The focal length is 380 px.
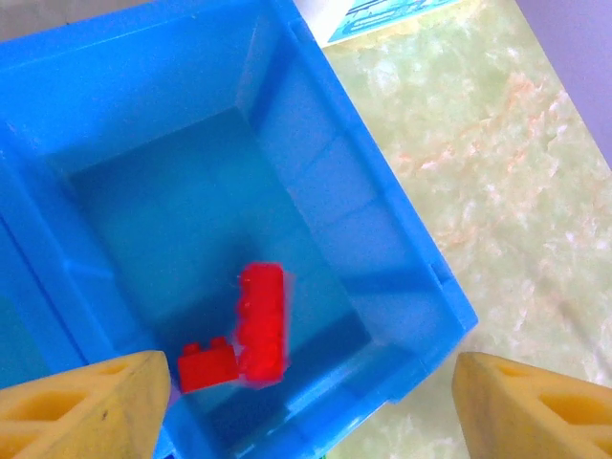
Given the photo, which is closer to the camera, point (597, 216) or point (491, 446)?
point (491, 446)

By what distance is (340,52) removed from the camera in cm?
32.2

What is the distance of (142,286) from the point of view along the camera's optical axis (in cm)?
24.3

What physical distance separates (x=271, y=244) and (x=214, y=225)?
1.66 inches

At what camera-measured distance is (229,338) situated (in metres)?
0.25

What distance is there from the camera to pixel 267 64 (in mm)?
214

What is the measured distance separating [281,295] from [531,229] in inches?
10.33

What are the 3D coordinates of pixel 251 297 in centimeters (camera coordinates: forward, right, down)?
(22.3, -3.3, 4.1)

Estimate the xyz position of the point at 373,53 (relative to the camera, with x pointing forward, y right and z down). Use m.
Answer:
(0.332, 0.060, -0.157)

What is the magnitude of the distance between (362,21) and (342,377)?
26.9cm

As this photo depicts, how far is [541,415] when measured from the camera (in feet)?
0.21

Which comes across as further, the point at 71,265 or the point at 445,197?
the point at 445,197

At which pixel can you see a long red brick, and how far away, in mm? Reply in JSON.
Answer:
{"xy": [260, 324], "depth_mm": 216}

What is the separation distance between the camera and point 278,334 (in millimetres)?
220

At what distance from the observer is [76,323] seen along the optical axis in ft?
0.44

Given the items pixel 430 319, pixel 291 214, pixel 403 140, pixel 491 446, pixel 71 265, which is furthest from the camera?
pixel 403 140

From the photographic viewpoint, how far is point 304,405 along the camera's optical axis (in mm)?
253

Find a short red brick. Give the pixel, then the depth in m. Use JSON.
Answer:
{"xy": [203, 363], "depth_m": 0.214}

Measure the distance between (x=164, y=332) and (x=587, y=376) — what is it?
37.0cm
